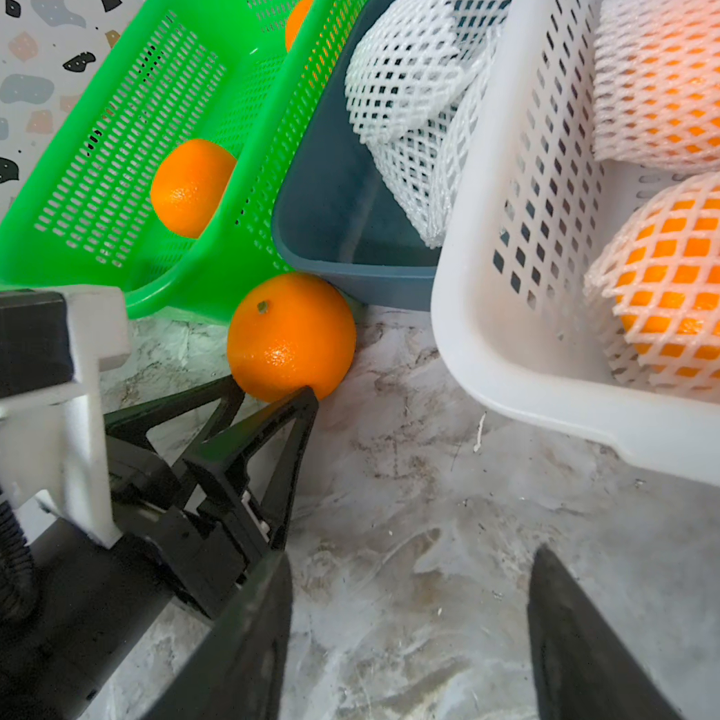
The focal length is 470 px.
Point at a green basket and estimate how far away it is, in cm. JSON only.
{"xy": [200, 74], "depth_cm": 48.3}
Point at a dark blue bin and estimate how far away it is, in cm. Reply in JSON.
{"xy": [343, 232], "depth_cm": 31.9}
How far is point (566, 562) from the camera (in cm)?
19.7
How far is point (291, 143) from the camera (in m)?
0.284
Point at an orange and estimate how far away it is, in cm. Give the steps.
Location: (292, 324)
Endpoints: (228, 340), (356, 334)
Span in pixels = sqrt((356 - 228)^2 + (340 - 334)^2) = 128 px
Real span ≈ 7.0 cm
Depth = focal length * real span / span in pixels = 470 * 7.0 / 128 = 25.7 cm
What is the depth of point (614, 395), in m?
0.119
